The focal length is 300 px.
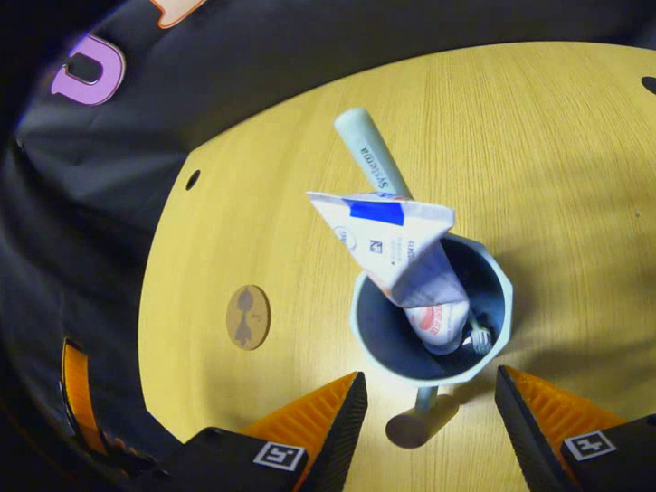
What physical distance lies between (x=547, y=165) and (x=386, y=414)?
284 millimetres

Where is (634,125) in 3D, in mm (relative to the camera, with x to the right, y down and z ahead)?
(277, -146, 136)

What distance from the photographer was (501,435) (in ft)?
0.47

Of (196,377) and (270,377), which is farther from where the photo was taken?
(196,377)

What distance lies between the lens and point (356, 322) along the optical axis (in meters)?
0.13

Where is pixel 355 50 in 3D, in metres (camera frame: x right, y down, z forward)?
(0.009, -0.347, 0.362)

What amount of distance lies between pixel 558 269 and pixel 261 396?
0.33 meters

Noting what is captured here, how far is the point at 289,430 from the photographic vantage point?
0.09 metres

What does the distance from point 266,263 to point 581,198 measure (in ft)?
1.09

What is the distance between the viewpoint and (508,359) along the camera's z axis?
0.16m

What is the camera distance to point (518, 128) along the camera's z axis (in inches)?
8.41

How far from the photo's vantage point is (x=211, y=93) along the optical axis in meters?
0.47

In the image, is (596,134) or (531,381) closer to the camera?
(531,381)

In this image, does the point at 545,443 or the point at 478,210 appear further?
the point at 478,210

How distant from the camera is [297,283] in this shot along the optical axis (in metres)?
0.30

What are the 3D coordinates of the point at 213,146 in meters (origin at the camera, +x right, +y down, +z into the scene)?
(-0.281, -0.246, 0.597)

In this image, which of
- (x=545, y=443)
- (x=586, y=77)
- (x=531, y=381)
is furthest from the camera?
(x=586, y=77)

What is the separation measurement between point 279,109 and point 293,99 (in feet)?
0.11

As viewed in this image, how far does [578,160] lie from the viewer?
6.68 inches

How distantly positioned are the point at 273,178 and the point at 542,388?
0.39 metres

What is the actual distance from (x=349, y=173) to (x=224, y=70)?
14.67 inches

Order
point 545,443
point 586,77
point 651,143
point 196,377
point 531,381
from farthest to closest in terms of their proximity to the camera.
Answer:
point 196,377, point 586,77, point 651,143, point 531,381, point 545,443

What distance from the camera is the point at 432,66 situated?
31.0cm
